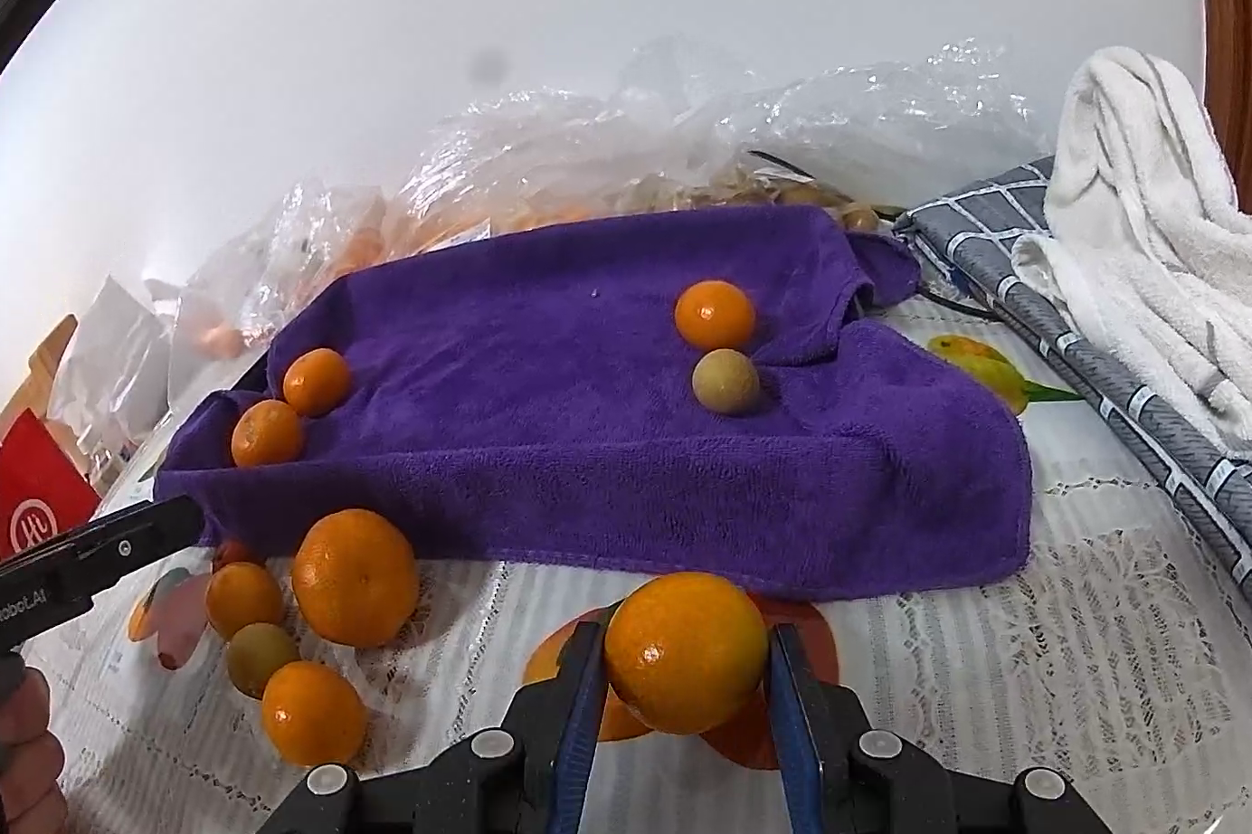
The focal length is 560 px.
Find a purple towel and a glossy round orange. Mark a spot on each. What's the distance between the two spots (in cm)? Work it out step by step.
Purple towel: pixel (521, 414), depth ≈ 22.2 cm
Glossy round orange: pixel (712, 312), depth ≈ 21.7 cm
Gap across the image ≈ 8.8 cm
Depth gap = 22.2 - 21.7 = 0.5 cm
Total distance = √(gap across the image² + depth gap²) = √(8.8² + 0.5²) = 8.8 cm
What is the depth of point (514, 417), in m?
0.221
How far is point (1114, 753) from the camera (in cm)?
10.1
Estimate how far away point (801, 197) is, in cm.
30.7
